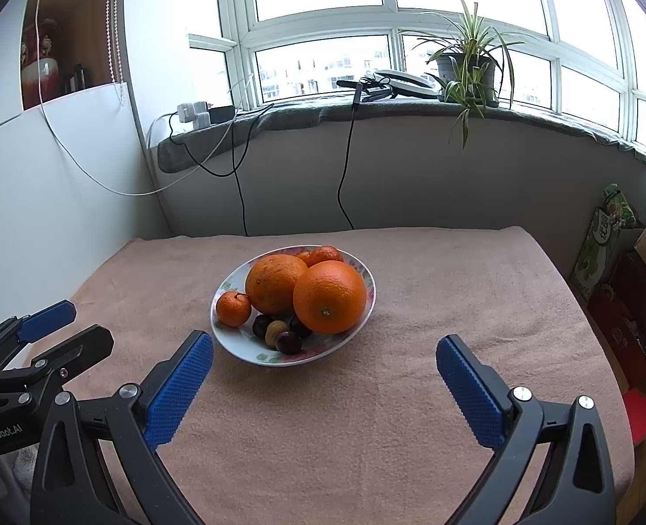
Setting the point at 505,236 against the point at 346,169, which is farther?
the point at 346,169

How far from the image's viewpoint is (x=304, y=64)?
39.92 inches

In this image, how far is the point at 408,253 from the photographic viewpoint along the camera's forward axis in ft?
1.183

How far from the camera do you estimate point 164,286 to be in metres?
0.368

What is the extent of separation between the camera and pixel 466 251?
344 millimetres

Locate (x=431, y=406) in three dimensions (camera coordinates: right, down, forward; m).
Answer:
(0.087, 0.116, 0.183)

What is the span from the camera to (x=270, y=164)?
0.515 m

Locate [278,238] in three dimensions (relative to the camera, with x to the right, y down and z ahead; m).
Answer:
(-0.074, -0.040, 0.443)

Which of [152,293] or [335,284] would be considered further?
[152,293]

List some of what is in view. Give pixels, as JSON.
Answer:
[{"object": "fruit plate", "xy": [367, 279]}]

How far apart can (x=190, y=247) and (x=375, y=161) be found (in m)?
0.380

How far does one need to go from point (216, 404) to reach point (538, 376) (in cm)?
29.7

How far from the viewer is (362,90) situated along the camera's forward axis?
43.6cm

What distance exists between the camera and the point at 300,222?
1.896ft

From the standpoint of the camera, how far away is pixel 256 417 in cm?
19.6

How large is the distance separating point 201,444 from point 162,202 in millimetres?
637

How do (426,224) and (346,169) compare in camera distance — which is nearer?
(346,169)

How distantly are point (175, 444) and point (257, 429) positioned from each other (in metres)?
0.081
